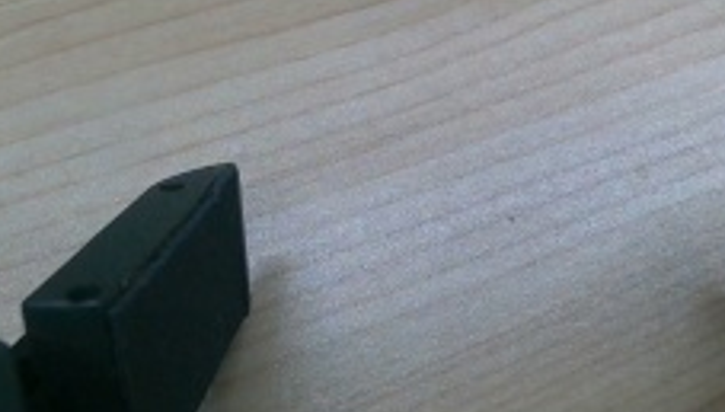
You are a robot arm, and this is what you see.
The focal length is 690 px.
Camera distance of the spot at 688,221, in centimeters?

About 10.6 cm.

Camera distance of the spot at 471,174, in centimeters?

About 11.3 cm.

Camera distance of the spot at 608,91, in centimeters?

About 11.7 cm.

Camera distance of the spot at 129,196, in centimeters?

About 11.6 cm.

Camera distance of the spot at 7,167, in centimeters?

About 12.0 cm.

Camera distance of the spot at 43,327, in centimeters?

About 6.4 cm.

